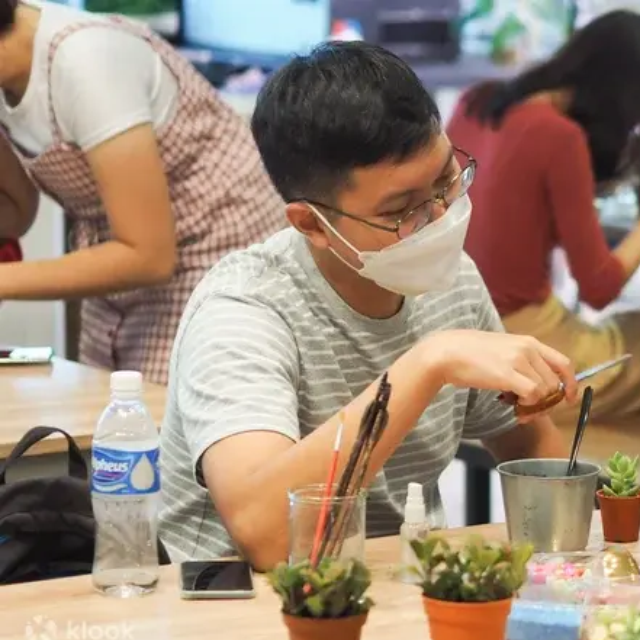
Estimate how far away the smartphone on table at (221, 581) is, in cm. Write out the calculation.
Edges: (180, 580), (252, 578)
Real size ≈ 6.5 cm
Size in the image = √((252 − 180)² + (580 − 578)²) = 72 px
Focal length ≈ 2910 px
Depth = focal length × real size ÷ size in the image = 2910 × 6.5 ÷ 72 = 262.7 cm
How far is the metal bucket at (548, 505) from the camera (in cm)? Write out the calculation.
Edges: (497, 472), (600, 472)
Real size ≈ 9.4 cm
Size in the image = 600 − 497 = 103 px
Depth = focal length × real size ÷ size in the image = 2910 × 9.4 ÷ 103 = 265.6 cm
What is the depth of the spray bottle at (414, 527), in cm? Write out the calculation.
Edges: (421, 484), (404, 582)
Real size ≈ 9.0 cm
Size in the image = √((421 − 404)² + (582 − 484)²) = 99 px
Depth = focal length × real size ÷ size in the image = 2910 × 9.0 ÷ 99 = 264.5 cm
